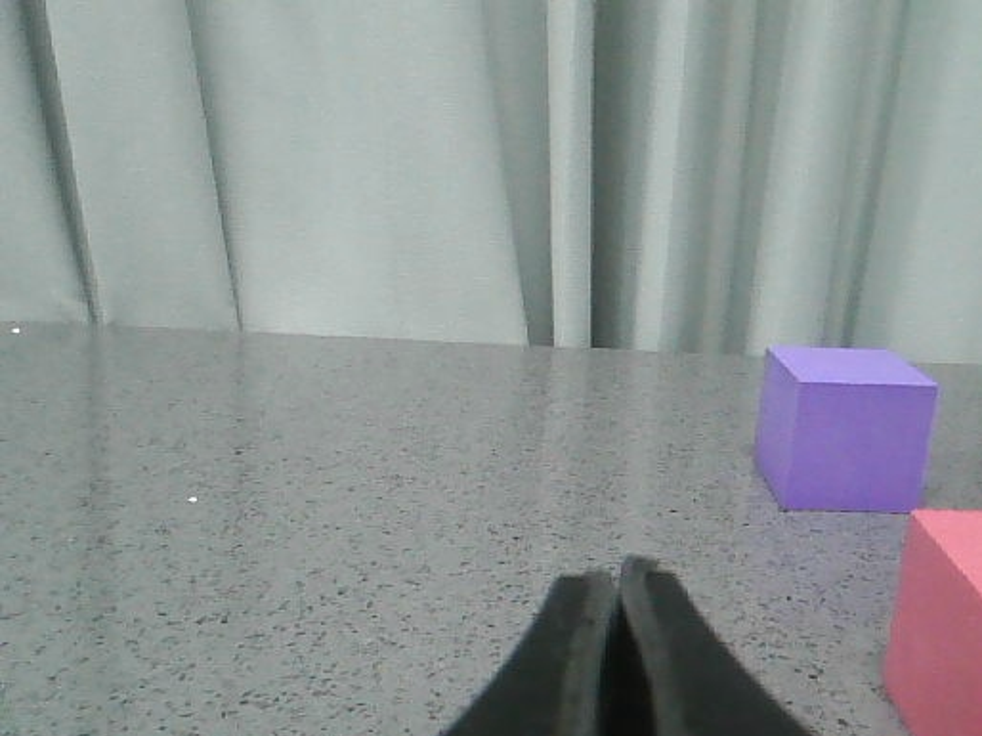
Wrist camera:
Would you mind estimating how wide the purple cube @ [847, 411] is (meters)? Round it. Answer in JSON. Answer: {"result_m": 0.08}
